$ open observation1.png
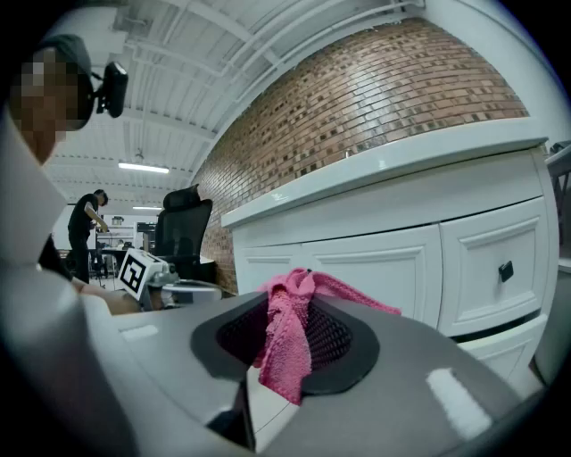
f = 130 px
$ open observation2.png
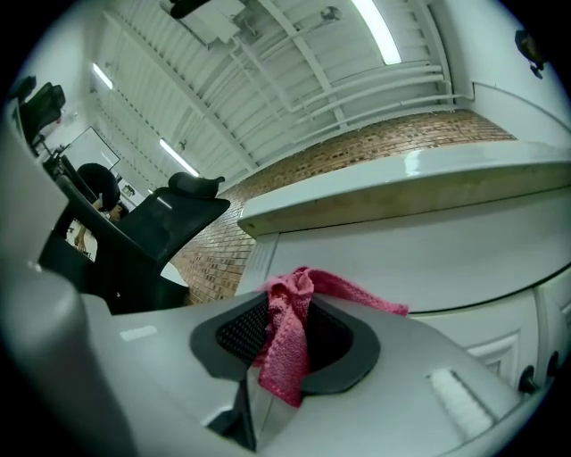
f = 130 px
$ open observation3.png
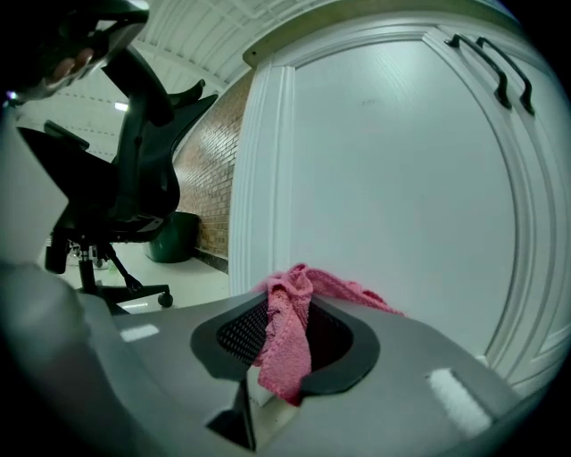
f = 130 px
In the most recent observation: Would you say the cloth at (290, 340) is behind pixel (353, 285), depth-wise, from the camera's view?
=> no
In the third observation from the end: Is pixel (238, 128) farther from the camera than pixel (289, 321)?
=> yes
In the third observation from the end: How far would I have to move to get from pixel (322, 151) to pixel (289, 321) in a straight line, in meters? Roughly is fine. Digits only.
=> 0.93
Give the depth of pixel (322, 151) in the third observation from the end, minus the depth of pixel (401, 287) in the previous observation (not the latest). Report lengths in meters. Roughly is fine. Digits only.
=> 0.71
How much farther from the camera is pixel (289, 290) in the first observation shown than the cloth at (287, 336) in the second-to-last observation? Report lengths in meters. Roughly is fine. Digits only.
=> 0.02
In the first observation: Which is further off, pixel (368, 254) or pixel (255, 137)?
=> pixel (255, 137)
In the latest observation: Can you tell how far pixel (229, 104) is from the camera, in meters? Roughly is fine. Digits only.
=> 1.33
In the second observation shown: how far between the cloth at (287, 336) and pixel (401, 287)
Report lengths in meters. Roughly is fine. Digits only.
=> 0.09
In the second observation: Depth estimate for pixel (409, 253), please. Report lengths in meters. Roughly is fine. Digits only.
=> 0.09
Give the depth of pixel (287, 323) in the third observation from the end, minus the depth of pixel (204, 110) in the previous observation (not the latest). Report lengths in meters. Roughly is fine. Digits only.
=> -1.63
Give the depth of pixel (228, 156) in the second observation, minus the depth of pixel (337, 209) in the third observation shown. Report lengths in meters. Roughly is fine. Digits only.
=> 2.43
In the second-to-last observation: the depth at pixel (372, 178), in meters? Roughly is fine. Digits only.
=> 0.11
